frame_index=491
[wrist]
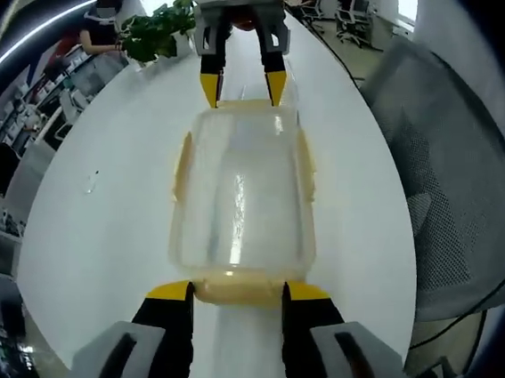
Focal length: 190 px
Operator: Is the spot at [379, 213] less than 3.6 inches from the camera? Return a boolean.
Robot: False
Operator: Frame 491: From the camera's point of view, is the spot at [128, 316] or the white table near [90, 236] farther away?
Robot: The white table near [90, 236].
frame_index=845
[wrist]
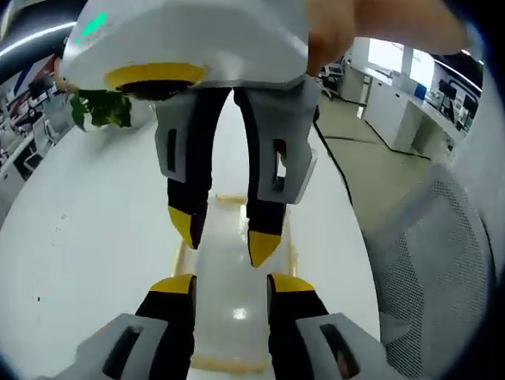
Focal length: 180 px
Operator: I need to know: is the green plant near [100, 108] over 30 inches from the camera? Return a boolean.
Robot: False
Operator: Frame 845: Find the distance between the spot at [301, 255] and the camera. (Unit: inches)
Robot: 9.1 inches.
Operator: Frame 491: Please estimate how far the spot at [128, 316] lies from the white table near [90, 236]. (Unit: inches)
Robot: 7.0 inches.
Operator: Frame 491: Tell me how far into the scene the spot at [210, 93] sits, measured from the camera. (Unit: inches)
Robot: 7.3 inches.
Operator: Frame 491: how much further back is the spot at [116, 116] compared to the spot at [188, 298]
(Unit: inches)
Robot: 15.2 inches.
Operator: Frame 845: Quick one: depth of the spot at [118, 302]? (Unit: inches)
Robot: 6.5 inches.
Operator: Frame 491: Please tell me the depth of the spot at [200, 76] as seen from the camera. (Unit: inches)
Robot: 6.9 inches.
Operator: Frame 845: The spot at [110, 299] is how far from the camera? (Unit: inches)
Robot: 6.5 inches.
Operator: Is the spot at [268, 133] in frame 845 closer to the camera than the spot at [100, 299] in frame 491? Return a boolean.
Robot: True
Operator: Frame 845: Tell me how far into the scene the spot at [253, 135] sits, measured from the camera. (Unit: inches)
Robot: 3.7 inches.
